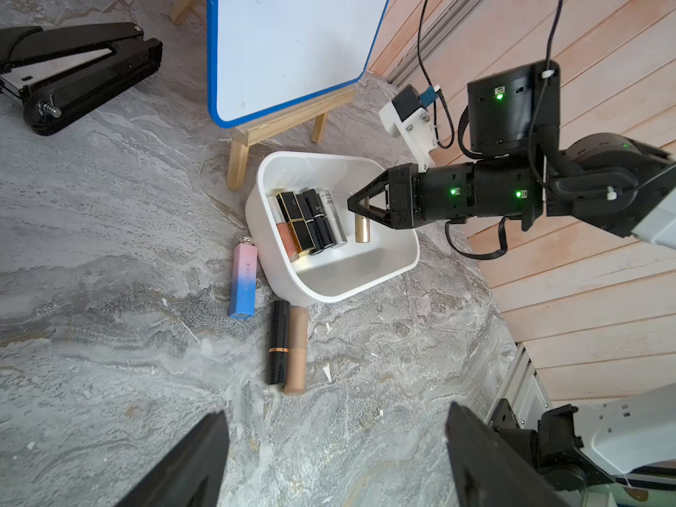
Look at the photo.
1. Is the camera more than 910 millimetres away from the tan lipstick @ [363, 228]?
nope
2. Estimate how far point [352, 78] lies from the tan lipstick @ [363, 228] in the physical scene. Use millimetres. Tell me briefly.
I'd say 206 millimetres.
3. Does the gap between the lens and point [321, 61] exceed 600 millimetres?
nope
